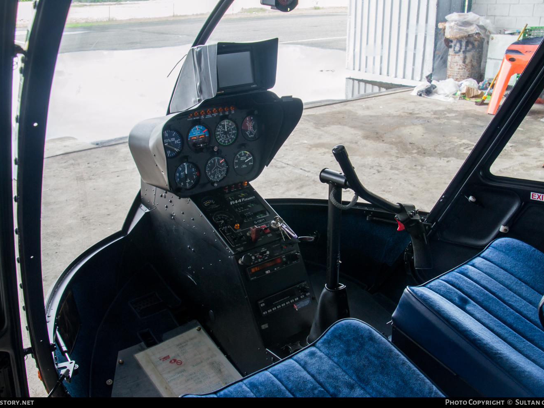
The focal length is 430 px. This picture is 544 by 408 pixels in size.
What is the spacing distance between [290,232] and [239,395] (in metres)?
0.92

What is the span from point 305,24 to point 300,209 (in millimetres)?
16193

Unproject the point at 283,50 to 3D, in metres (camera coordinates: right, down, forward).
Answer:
(0.29, -3.77, 10.55)

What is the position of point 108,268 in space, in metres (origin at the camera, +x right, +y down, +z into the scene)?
(-0.79, 0.31, 2.09)

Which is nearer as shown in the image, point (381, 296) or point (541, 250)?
point (541, 250)

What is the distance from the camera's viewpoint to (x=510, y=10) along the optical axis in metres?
6.15

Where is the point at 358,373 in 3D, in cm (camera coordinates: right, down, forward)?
(23, 45, 113)

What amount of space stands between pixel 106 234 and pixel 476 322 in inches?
110

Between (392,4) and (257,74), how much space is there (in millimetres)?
6559

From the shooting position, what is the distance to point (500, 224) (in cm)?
185

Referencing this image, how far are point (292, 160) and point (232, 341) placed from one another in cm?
326

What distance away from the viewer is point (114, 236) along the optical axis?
7.05 ft

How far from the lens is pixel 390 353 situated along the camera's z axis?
1.15m

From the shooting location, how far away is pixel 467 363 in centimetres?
117

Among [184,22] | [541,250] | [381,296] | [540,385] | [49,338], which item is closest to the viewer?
[540,385]

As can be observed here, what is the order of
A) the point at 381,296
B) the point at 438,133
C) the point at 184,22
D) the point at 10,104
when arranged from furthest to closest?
1. the point at 184,22
2. the point at 438,133
3. the point at 381,296
4. the point at 10,104

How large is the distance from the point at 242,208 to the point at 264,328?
55 cm

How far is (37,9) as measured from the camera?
0.89 m

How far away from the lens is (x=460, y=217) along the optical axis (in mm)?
1962

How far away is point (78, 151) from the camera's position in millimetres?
5178

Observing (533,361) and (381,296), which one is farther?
(381,296)

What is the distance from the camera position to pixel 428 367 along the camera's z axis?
1299 millimetres

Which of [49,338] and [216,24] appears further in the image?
[216,24]
